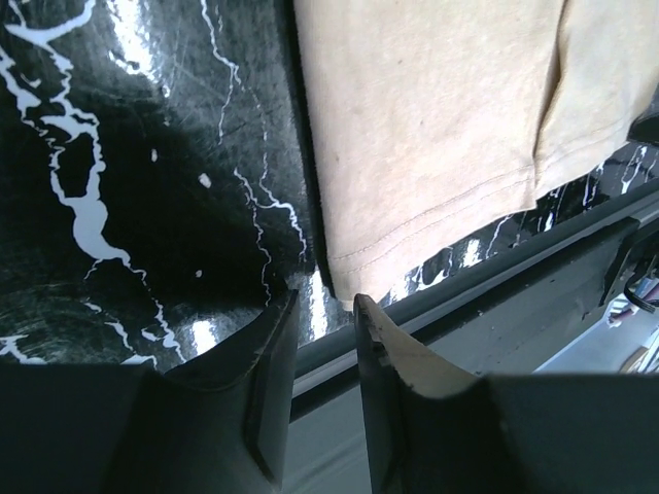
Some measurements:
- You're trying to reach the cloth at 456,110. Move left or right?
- right
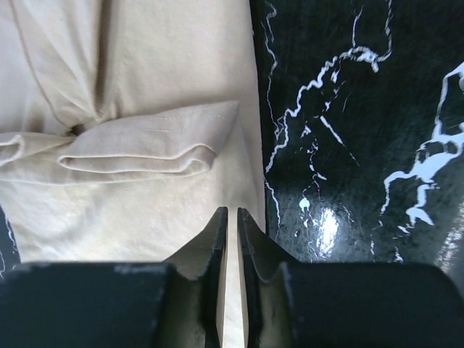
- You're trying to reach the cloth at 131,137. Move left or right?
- left
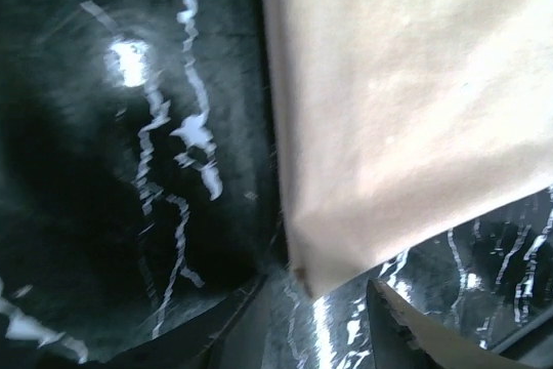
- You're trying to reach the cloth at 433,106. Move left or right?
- right
